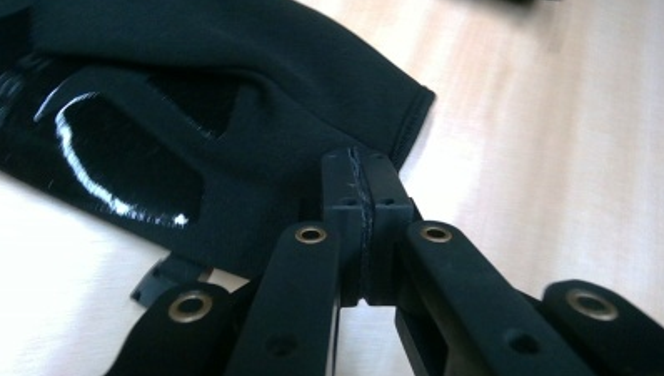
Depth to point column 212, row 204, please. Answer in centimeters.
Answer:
approx. 11.4cm
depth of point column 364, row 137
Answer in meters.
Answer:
approx. 0.128m
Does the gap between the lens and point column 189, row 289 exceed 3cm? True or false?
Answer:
true
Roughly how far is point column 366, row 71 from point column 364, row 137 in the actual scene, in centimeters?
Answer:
approx. 2.7cm
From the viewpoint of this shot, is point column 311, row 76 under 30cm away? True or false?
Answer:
true
